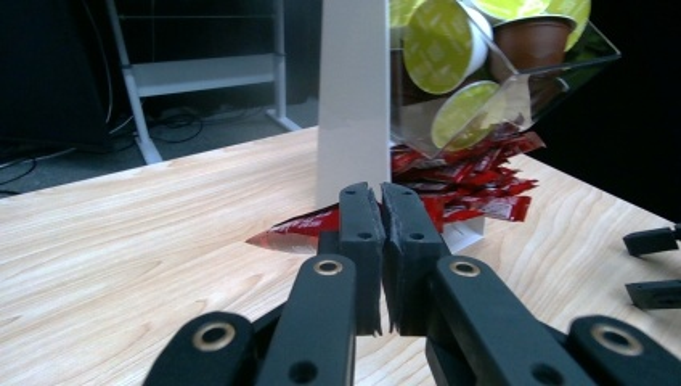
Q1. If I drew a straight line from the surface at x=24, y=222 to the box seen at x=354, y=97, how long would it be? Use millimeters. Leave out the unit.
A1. 338

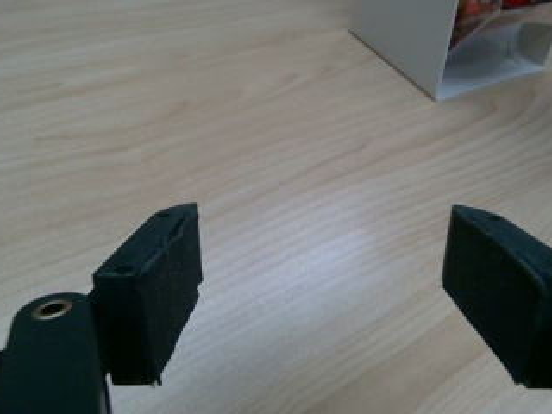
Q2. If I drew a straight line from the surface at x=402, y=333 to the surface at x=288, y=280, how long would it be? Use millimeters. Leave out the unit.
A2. 59

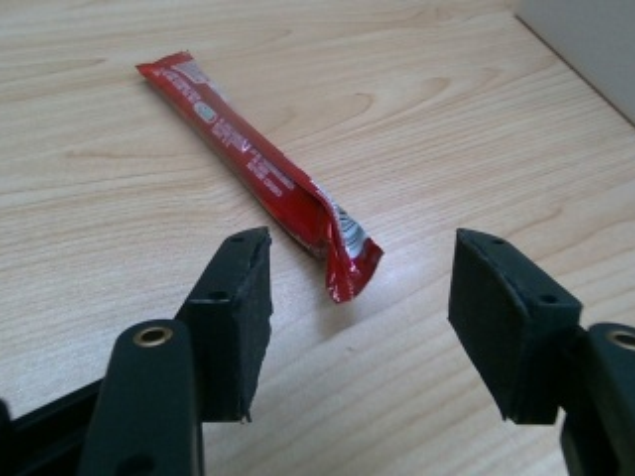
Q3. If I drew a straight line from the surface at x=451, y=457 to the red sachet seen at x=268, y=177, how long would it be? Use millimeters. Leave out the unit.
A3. 112

